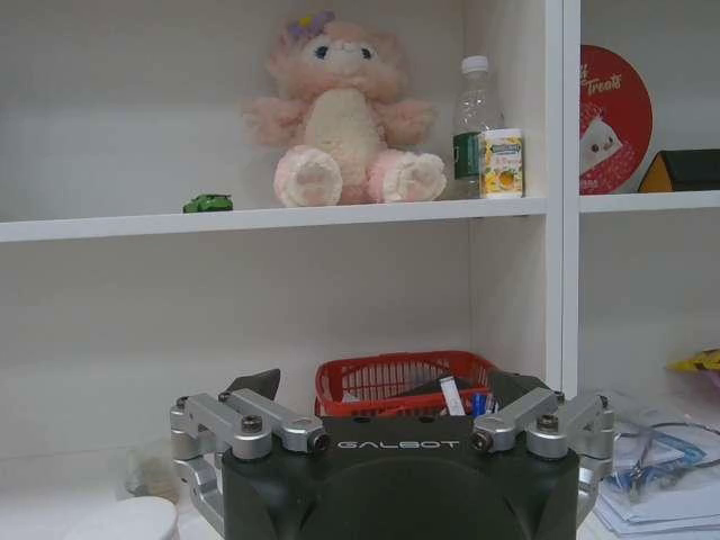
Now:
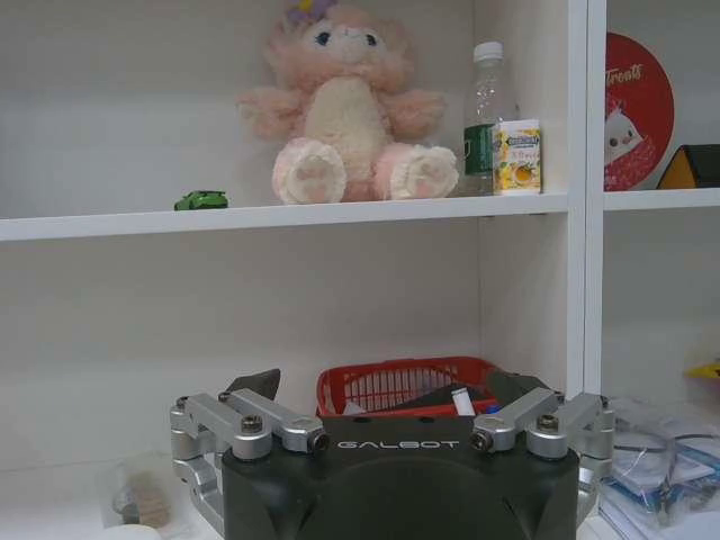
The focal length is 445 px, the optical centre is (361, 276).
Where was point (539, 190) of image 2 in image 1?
[521, 194]
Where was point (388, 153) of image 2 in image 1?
[382, 159]
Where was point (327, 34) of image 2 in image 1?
[326, 48]
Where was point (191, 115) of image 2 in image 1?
[198, 122]
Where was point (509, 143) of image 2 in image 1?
[492, 150]
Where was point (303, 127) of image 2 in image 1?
[303, 135]
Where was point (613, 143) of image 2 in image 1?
[595, 149]
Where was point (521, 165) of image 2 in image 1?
[504, 171]
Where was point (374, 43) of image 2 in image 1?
[368, 56]
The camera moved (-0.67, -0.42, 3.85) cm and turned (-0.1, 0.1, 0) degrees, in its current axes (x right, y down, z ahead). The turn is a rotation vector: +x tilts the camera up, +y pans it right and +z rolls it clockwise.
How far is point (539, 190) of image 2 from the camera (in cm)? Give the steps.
Match in image 1: (521, 194)
Lens distortion: small
Without the rotation = (521, 194) rotated by (0.1, -0.1, 0) degrees = (520, 193)
Parallax in x = 520 - 539 = -19 px
Pixels from centre = 520 - 361 = 159 px
Depth = (focal length × move right - pixels from centre × move ahead) / parallax = (445 × (-0.67) - 159 × 3.85) / (-19) = (-298.15 - 612.15) / (-19) = -910.3 / (-19) = 47.9 cm
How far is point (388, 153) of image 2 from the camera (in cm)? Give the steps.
Match in image 1: (382, 159)
Lens distortion: small
Without the rotation = (382, 159) rotated by (0.1, -0.1, 0) degrees = (381, 158)
Parallax in x = 381 - 388 = -7 px, too small to triangulate
Depth ≈ 49.4 cm
